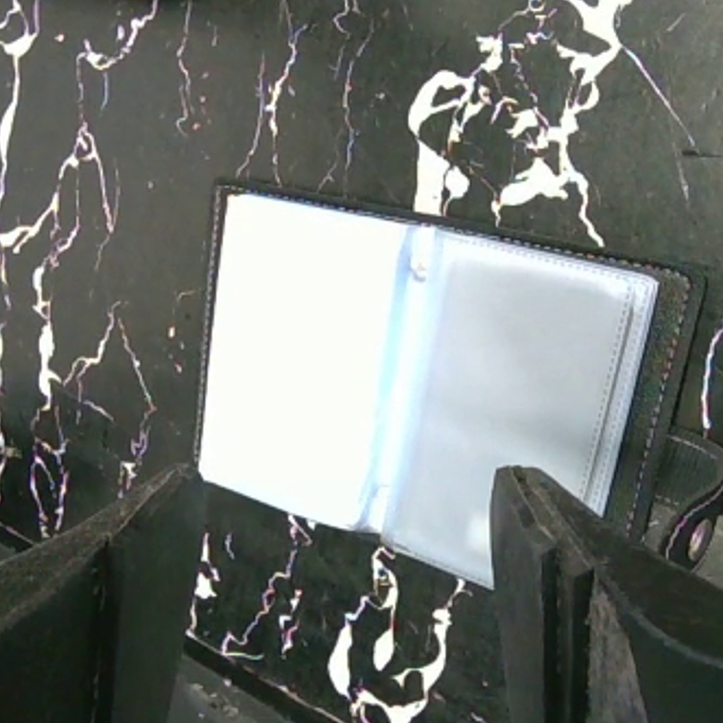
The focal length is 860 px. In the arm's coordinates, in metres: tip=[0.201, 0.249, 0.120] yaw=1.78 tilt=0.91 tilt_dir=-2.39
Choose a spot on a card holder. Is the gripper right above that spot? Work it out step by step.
Card holder: pixel (398, 354)
Spot straight below the gripper: (560, 403)
Gap right in the picture ≈ -0.050 m
Gap up in the picture ≈ 0.011 m
Picture right, in the arm's axes = (cos(yaw), sin(yaw)) = (cos(1.78), sin(1.78)) = (-0.208, 0.978)
Picture up, in the arm's axes = (-sin(yaw), cos(yaw)) = (-0.978, -0.208)
Move = gap right × picture right + gap up × picture up = -0.050 × (-0.208, 0.978) + 0.011 × (-0.978, -0.208) = (0.000, -0.051) m
New position = tip + move = (0.201, 0.249) + (0.000, -0.051) = (0.201, 0.198) m
Length of the move = √(0.000² + (-0.051)²) = 0.051 m
Lined up (within 0.02 m)? 0.051 ≥ 0.02, so no
